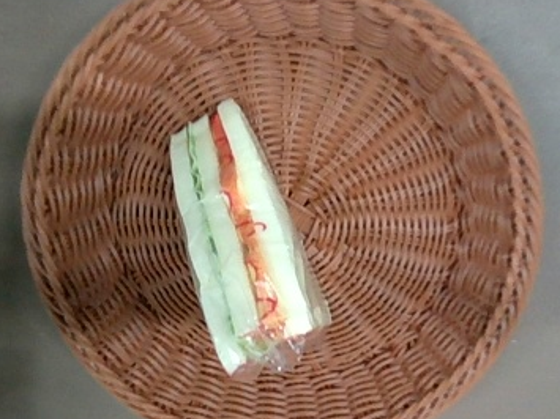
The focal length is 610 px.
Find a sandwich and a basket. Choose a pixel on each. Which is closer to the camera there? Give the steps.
Sandwich: pixel (243, 240), depth ≈ 30.3 cm
Basket: pixel (445, 115), depth ≈ 35.5 cm
Comparison: 30.3 < 35.5
Closer to the camera: sandwich
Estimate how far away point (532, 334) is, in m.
0.421
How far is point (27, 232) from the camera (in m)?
0.347
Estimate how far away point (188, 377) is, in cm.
40.4
